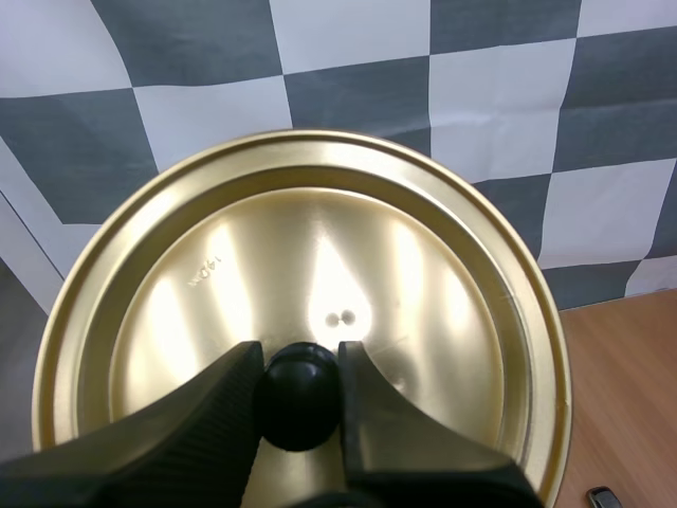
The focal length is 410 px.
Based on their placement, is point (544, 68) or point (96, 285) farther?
point (544, 68)

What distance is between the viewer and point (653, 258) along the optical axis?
59.8 centimetres

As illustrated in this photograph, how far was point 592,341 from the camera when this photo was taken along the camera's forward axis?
0.592m

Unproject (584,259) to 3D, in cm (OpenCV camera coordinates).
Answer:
(34.6, 0.9, 59.3)

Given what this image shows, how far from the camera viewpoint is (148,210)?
0.488 feet

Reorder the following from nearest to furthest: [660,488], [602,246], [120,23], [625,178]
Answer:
[120,23] < [660,488] < [625,178] < [602,246]

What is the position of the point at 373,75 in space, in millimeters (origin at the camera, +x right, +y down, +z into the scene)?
(30, -191, 440)

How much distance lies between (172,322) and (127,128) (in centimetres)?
36.2

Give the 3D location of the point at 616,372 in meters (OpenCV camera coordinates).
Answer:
(0.366, 0.161, 0.551)

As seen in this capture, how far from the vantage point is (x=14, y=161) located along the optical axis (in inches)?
17.50

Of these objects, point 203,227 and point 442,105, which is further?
point 442,105

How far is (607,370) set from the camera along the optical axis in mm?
554

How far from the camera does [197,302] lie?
0.494ft

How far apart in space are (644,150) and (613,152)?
0.039 metres

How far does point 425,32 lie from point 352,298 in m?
0.373

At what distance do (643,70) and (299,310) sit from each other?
509mm

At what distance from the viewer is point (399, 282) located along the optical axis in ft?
0.503

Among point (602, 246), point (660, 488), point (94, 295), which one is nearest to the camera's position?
point (94, 295)

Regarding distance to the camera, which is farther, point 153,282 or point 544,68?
point 544,68

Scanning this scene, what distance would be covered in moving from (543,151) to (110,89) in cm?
49.0

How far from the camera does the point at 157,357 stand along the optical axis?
0.483 feet

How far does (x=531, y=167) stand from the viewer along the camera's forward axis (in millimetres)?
514

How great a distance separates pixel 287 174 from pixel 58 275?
53.7cm
